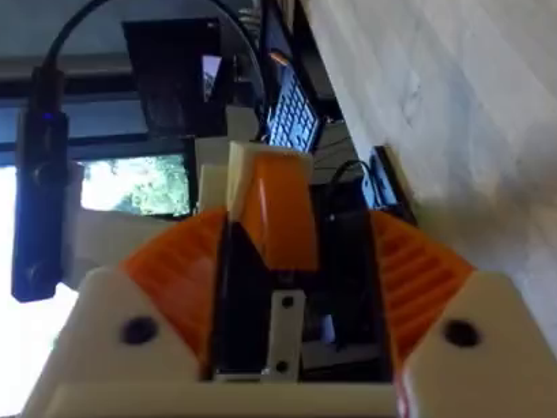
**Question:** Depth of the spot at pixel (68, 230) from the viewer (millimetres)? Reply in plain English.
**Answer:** In camera coordinates, the spot at pixel (68, 230) has a depth of 331 millimetres.

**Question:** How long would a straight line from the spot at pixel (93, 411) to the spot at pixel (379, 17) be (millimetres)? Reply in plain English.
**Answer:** A straight line from the spot at pixel (93, 411) to the spot at pixel (379, 17) would be 481 millimetres long.

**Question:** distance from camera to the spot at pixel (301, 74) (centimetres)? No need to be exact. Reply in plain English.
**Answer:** From the viewpoint of this photo, the spot at pixel (301, 74) is 82 centimetres away.

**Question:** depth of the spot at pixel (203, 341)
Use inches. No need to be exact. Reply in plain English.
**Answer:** The camera sees the spot at pixel (203, 341) at a depth of 4 inches.

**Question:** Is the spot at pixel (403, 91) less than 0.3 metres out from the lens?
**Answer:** No.

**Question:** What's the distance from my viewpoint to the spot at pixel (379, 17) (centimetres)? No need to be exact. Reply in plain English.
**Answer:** From where the picture was taken, the spot at pixel (379, 17) is about 49 centimetres away.

